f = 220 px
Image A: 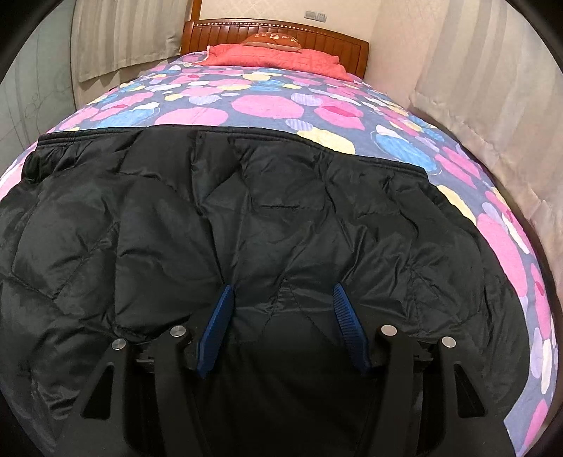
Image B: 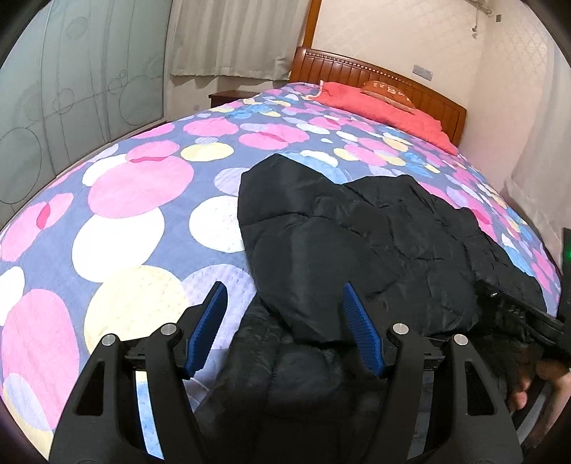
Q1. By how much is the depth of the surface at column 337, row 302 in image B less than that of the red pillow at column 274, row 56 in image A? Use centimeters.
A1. 79.8

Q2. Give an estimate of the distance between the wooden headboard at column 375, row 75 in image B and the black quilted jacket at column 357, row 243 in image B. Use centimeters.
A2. 172.0

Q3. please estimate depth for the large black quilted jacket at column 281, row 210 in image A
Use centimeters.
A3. 13.5

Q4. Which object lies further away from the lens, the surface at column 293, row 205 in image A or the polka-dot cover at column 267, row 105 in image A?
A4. polka-dot cover at column 267, row 105 in image A

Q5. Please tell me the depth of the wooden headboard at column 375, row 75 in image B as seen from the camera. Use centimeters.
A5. 125.1

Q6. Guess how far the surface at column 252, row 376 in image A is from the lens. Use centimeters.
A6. 8.1

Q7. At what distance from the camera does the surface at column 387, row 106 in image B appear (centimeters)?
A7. 105.6

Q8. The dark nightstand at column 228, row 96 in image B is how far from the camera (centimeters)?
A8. 136.7

